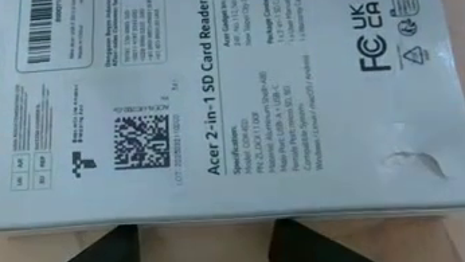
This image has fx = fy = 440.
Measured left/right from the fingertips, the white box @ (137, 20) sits 18 mm to the left.
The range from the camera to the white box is 96 mm.
